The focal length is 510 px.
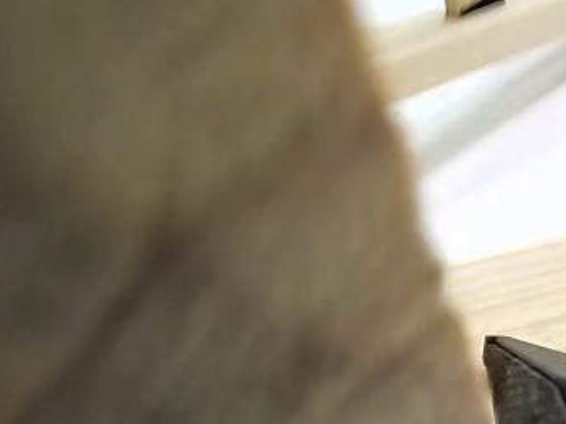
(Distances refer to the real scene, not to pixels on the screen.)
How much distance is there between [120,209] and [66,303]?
0.40 inches

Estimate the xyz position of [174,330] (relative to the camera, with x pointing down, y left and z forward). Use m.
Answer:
(0.012, 0.011, 0.051)

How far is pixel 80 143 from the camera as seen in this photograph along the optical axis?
46mm

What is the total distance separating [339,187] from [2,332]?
0.033 meters

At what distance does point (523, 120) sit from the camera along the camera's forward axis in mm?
221

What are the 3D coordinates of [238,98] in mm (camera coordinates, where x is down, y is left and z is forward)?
(-9, 4, 48)

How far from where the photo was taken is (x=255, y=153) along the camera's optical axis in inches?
1.91

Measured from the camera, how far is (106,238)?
1.90 inches

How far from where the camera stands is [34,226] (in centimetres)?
4.7

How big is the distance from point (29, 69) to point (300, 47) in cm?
2.1

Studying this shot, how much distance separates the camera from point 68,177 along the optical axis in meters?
0.047

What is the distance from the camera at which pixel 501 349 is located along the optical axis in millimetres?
77

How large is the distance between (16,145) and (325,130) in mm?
25

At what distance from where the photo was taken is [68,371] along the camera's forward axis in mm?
49

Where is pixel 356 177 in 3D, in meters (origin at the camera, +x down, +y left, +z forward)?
(-0.003, -0.007, 0.050)

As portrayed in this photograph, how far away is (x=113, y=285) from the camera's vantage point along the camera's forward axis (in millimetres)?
49
